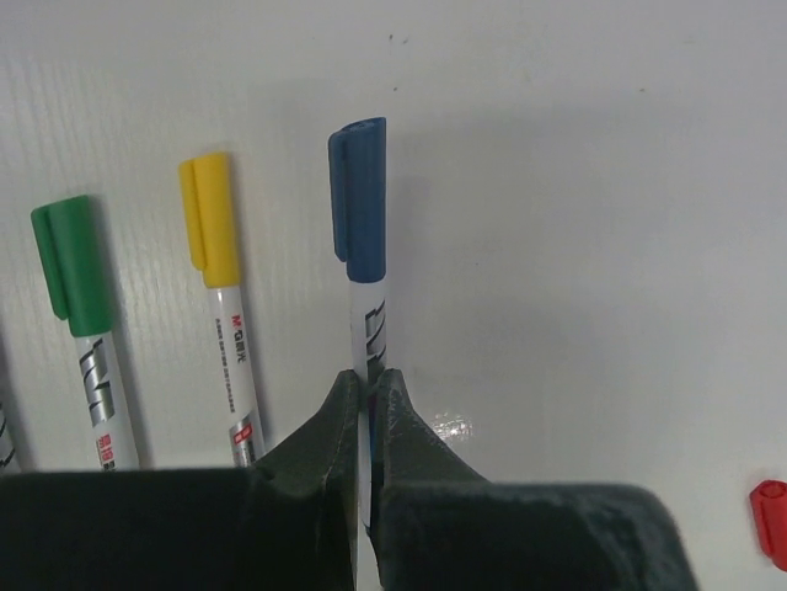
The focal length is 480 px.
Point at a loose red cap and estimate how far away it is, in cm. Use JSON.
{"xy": [769, 523], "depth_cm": 20.8}
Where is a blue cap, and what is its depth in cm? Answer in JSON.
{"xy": [359, 203], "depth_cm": 12.1}
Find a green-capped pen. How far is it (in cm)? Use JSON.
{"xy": [74, 265], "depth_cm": 13.7}
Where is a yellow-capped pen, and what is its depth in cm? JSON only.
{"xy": [215, 246], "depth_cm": 14.5}
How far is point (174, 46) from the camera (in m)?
0.145
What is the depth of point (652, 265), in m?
0.188
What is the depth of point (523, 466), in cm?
18.7
